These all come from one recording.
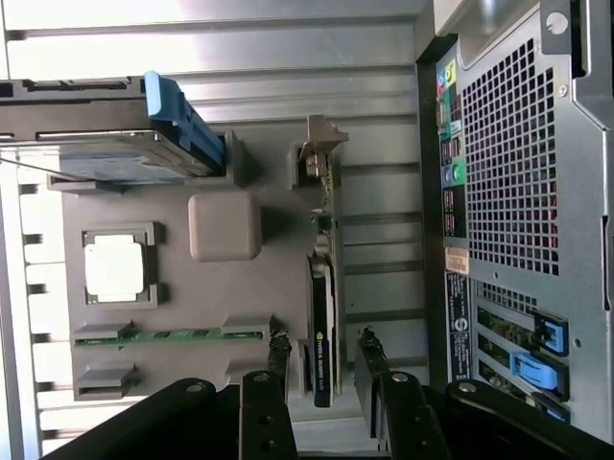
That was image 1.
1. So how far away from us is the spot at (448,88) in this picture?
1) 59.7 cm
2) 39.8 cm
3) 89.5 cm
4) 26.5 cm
4
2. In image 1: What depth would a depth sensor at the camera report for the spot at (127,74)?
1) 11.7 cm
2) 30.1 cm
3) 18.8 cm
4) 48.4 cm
2
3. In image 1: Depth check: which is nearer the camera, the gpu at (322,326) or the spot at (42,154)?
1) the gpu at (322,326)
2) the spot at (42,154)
2
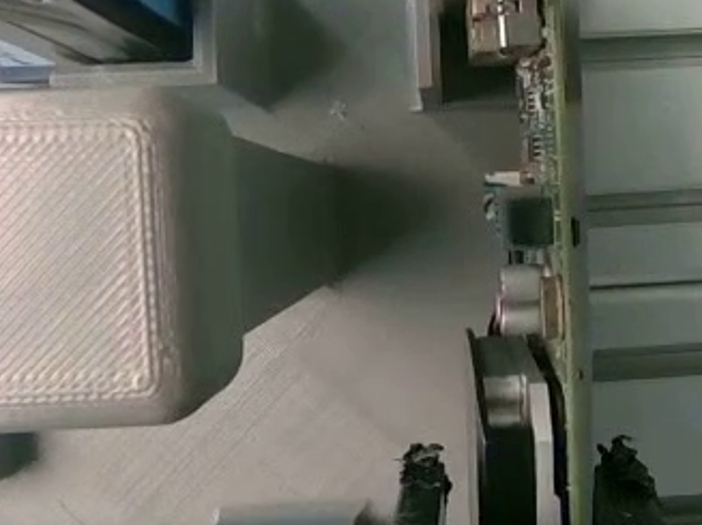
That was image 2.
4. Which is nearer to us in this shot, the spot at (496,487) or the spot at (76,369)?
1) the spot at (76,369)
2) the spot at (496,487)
1
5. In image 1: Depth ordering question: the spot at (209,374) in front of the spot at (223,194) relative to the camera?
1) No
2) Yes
1
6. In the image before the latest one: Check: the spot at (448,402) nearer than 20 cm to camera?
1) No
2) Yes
2
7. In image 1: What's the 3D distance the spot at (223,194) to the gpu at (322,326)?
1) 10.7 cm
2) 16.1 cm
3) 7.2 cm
1
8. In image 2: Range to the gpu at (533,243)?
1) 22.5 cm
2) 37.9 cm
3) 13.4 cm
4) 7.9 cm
3
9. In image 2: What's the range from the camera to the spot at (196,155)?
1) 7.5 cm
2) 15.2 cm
1
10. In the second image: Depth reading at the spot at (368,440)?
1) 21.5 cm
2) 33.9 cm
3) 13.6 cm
1
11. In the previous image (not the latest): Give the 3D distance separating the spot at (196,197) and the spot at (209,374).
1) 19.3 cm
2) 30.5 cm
1
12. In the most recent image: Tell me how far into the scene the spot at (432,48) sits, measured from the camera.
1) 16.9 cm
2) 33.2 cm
1
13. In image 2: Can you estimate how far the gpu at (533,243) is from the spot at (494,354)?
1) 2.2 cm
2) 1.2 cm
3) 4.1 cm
1
